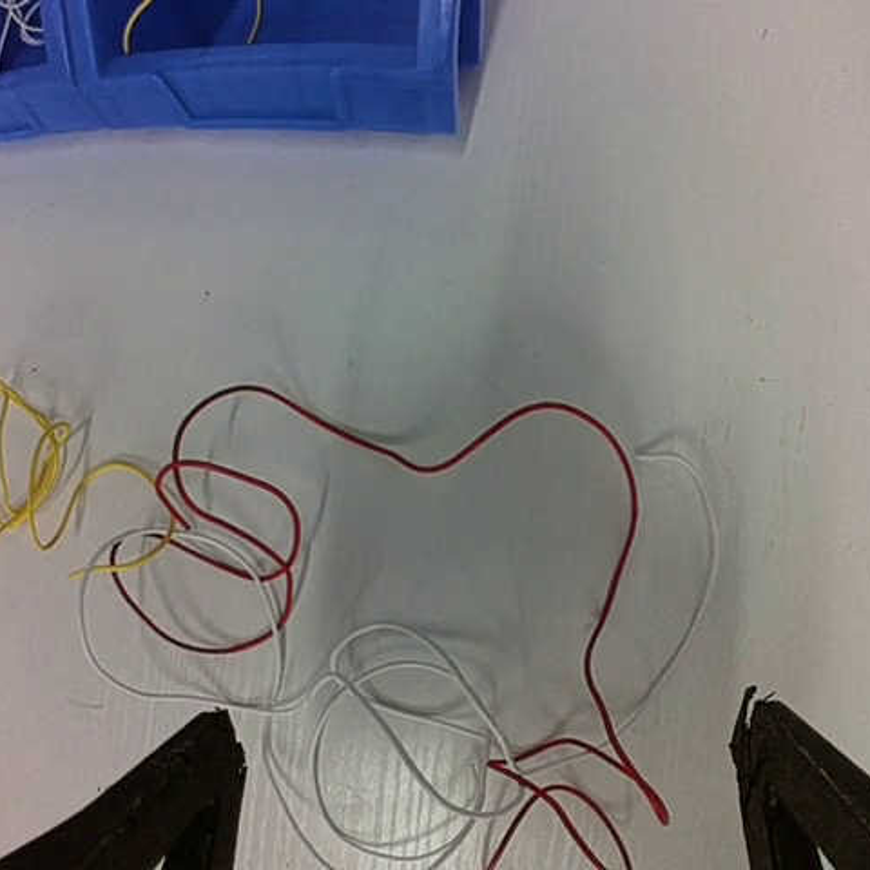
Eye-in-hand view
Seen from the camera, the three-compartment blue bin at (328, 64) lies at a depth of 18 centimeters.
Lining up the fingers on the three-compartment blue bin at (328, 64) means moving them 5 centimeters left and 12 centimeters up.
